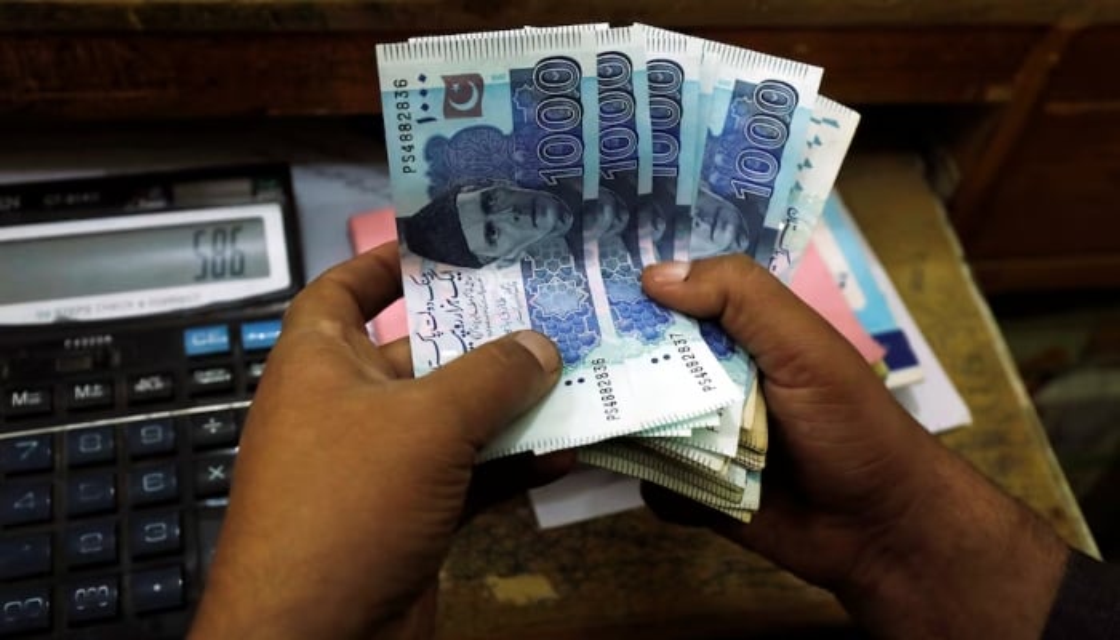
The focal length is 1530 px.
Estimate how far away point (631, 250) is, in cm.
57.3
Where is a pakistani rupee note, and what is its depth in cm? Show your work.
Pixel: (509, 220)
Edges: (455, 40), (576, 444)
Span in the image = √((576 - 455)² + (444 - 40)²) = 422 px
Real span ≈ 15.0 cm
Depth = focal length · real span / span in the image = 1530 · 15.0 / 422 = 54.4 cm
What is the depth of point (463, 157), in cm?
54.4
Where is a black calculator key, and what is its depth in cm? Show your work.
Pixel: (208, 535)
Edges: (204, 578), (212, 509)
Span in the image = √((212 - 204)² + (578 - 509)²) = 69 px
Real span ≈ 2.6 cm
Depth = focal length · real span / span in the image = 1530 · 2.6 / 69 = 57.7 cm
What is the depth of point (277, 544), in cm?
48.2
